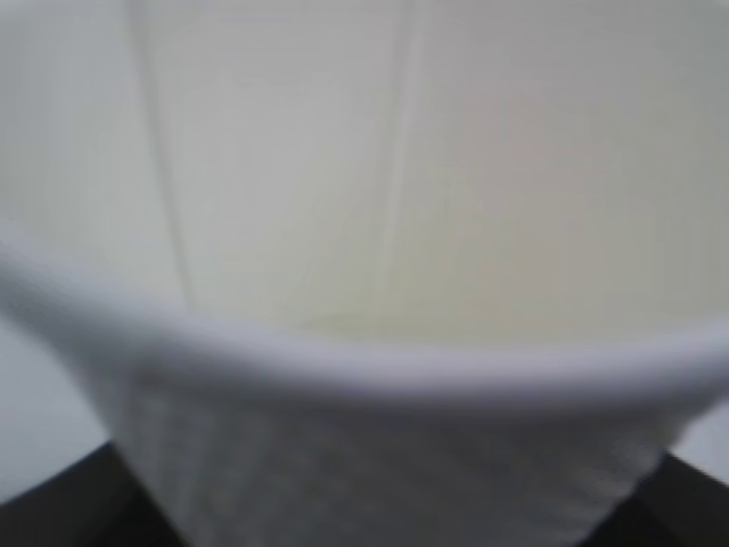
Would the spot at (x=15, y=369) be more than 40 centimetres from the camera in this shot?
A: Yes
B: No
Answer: B
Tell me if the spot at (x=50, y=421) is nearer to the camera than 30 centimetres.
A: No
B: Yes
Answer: B
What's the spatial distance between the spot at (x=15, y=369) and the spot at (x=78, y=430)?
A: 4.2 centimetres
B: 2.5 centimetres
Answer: A
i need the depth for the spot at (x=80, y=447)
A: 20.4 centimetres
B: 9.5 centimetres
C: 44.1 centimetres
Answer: A
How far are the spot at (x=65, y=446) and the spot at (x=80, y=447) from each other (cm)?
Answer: 0.5 centimetres
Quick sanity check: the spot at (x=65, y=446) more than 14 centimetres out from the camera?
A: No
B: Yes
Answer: B
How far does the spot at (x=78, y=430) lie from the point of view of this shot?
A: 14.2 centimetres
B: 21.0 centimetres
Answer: B
